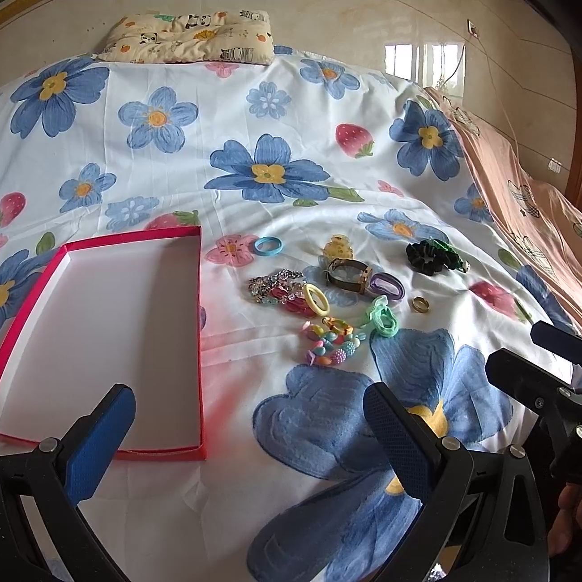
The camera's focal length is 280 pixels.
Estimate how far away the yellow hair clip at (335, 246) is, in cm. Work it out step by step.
Real span ≈ 3.8 cm
Endpoints: (323, 247), (351, 246)
Apparent span = √((351 − 323)² + (247 − 246)²) = 28 px
Depth = focal length × real span ÷ apparent span = 280 × 3.8 ÷ 28 = 38.0 cm
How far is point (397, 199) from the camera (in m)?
0.556
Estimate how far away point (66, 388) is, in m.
0.201
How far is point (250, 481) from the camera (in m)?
0.148
